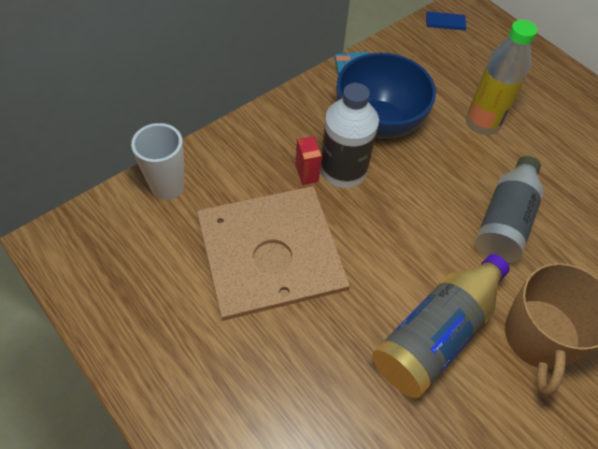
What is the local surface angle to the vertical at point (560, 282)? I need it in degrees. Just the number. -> 5
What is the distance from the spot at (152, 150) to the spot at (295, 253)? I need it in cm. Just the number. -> 22
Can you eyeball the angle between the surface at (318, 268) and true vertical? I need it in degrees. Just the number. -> 90
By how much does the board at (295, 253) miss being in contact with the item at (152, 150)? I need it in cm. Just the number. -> 4
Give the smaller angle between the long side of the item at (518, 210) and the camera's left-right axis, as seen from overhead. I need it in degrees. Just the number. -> 64
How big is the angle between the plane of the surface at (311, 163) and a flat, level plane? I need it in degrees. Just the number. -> 90
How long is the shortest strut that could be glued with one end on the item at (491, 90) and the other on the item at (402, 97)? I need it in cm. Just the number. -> 6
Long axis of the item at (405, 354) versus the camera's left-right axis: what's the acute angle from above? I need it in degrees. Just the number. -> 45
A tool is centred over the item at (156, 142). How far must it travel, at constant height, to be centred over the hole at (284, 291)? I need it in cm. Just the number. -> 22
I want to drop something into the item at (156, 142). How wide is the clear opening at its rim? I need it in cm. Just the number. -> 5
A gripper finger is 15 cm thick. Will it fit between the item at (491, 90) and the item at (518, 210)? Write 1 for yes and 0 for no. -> 0
